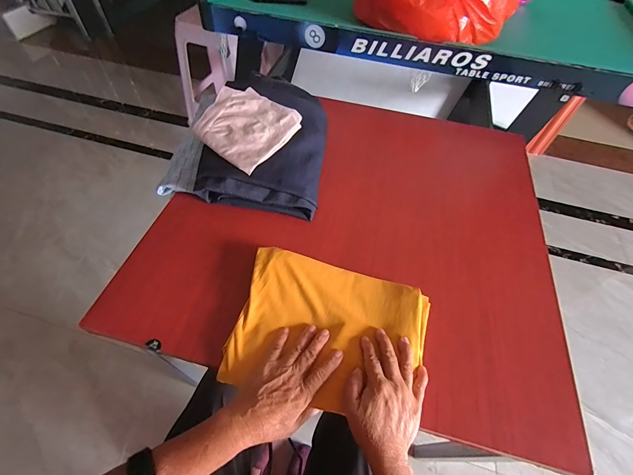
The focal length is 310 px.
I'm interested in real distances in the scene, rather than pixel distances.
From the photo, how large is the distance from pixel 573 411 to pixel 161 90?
2504 millimetres

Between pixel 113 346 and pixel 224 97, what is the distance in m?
0.790

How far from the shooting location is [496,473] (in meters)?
0.822

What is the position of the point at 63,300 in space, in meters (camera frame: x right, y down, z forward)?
(-0.826, 0.205, 1.022)

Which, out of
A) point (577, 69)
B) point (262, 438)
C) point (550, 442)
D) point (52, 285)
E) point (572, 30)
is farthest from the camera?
point (52, 285)

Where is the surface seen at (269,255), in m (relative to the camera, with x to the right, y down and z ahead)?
(-0.075, 0.028, 0.498)

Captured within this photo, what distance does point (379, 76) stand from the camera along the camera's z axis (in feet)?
5.098

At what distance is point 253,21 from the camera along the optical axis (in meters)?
0.858

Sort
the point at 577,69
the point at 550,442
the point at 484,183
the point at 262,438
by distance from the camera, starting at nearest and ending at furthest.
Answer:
the point at 262,438 → the point at 550,442 → the point at 484,183 → the point at 577,69

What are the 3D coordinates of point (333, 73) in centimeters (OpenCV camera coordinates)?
(8.6, -83.5, 159.1)

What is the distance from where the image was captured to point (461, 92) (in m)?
1.425

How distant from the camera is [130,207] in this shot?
1265 millimetres

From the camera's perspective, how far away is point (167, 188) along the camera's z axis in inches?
23.74

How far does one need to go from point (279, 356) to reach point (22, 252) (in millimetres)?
1220

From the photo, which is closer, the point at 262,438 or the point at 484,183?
the point at 262,438

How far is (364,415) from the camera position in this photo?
361mm

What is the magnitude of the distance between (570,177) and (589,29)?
34.44 inches

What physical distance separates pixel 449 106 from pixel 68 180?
68.18 inches

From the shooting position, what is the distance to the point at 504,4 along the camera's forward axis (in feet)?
2.521

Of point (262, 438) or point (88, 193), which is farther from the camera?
point (88, 193)

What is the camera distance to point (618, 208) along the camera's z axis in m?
1.391

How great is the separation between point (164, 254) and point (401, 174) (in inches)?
19.37

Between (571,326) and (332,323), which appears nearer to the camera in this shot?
(332,323)
